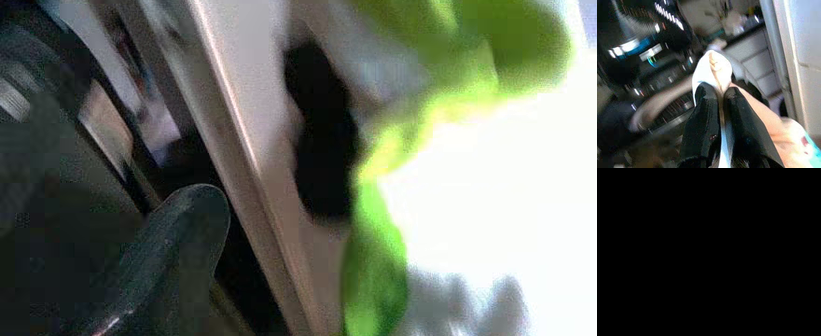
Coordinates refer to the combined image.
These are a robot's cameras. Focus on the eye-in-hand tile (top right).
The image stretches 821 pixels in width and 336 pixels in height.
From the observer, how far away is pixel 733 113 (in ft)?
0.226

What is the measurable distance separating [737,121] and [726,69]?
1.72 inches

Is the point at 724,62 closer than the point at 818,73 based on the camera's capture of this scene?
Yes

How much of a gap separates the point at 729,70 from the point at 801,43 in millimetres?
224

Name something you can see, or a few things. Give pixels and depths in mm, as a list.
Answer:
- fabric [714, 71]: 96 mm

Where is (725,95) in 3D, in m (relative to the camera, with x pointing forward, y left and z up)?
(0.086, -0.010, -0.008)

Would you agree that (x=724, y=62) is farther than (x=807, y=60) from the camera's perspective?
No

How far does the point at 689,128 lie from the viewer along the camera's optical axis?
0.203 feet

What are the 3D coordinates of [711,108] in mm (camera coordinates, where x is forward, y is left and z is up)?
(68, -2, -12)

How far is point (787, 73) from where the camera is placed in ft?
1.028

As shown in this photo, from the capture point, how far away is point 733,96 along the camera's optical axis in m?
0.081

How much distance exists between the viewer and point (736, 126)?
0.063 metres

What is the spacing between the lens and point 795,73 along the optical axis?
298mm

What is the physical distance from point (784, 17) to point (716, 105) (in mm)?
251

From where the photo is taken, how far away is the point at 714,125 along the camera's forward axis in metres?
0.061

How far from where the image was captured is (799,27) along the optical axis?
0.234 metres

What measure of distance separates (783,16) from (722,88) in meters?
0.231

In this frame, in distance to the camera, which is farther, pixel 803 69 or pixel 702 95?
pixel 803 69
